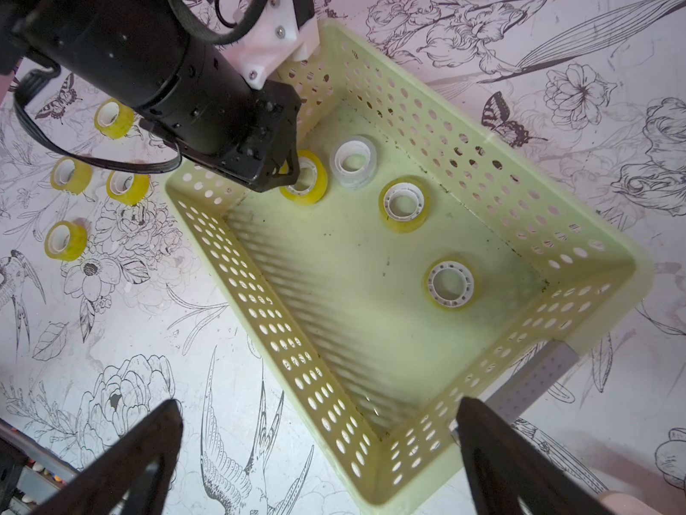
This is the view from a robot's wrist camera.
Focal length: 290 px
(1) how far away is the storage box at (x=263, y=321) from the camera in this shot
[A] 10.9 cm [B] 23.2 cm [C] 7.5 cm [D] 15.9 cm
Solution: B
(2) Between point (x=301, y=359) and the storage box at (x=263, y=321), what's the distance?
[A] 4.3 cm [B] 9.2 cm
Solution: A
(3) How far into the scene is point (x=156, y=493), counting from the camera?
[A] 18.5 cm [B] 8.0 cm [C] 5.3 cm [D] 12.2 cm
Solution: B
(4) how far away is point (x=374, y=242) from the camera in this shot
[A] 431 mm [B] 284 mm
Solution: B
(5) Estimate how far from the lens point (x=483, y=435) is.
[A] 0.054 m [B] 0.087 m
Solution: B
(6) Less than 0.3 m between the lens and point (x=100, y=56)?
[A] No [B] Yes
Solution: B
